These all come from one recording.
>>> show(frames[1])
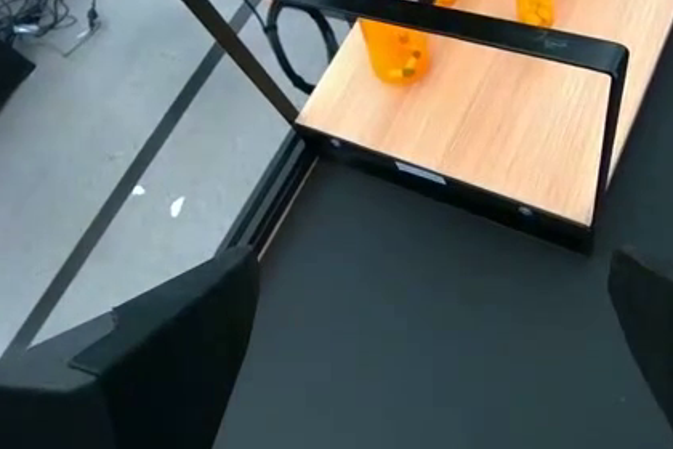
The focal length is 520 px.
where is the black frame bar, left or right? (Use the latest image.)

Right

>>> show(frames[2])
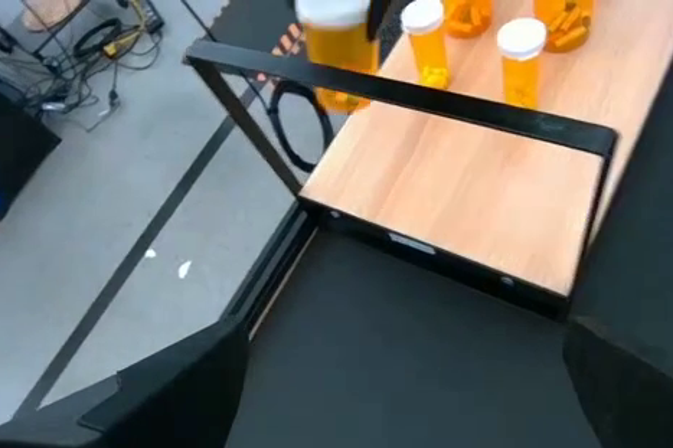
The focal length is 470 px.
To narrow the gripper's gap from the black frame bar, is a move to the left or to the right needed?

Left

